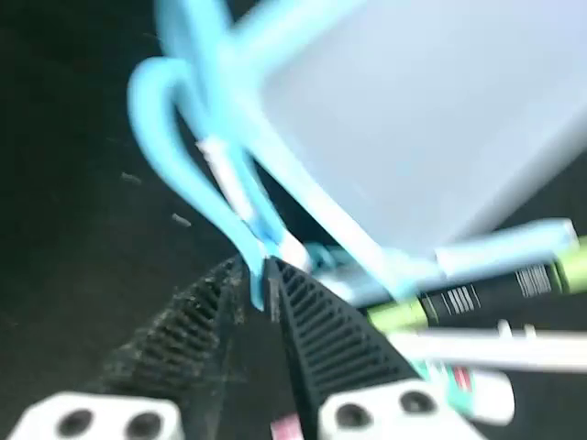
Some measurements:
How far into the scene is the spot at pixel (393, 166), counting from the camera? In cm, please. 19.7 cm
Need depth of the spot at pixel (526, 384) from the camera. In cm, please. 22.5 cm
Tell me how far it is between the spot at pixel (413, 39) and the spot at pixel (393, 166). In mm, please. 58 mm
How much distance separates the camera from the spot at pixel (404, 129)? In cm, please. 19.6 cm
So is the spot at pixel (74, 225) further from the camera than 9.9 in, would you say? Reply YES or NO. NO
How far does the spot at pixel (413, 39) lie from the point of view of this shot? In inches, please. 7.5 in
